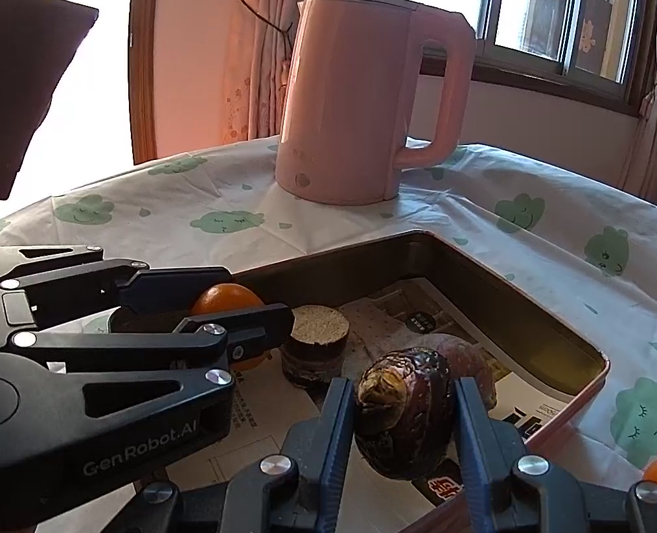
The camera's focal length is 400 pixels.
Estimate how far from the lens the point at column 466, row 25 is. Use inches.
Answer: About 12 inches.
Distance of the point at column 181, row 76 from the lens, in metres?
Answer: The camera is 0.89 metres from the point at column 181, row 76.
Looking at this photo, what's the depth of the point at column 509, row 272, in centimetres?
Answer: I'd estimate 29 centimetres.
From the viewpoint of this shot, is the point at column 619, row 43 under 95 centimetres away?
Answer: No
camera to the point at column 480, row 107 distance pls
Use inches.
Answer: That's 50 inches.
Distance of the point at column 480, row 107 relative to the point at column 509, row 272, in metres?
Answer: Just about 1.20 metres.
